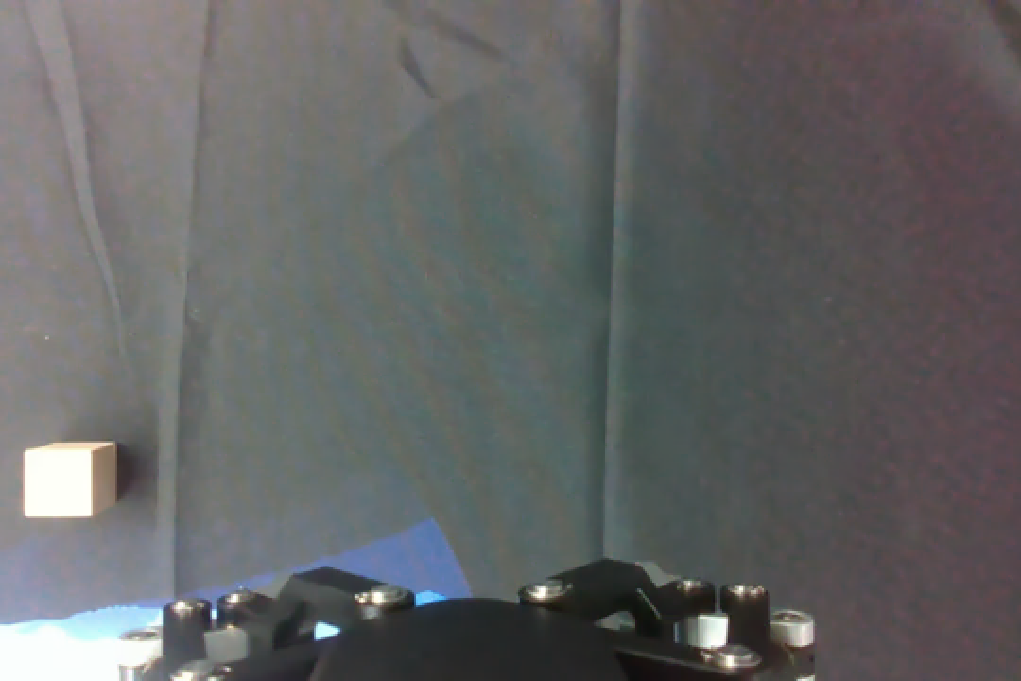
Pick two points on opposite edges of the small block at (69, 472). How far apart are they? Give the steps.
True span ≈ 3.3 cm
Edge pixels: (69, 443), (69, 517)
Span in pixels = 517 - 443 = 74 px
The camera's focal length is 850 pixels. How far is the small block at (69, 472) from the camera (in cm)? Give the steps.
Distance = focal length * true span / span in pixels = 850 * 3.3 / 74 = 37.9 cm
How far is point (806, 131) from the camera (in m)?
0.415
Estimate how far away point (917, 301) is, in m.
0.416
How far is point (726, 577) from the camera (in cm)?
41.5
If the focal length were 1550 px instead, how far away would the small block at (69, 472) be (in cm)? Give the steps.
Distance = focal length * true span / span in pixels = 1550 * 3.3 / 74 = 69.1 cm
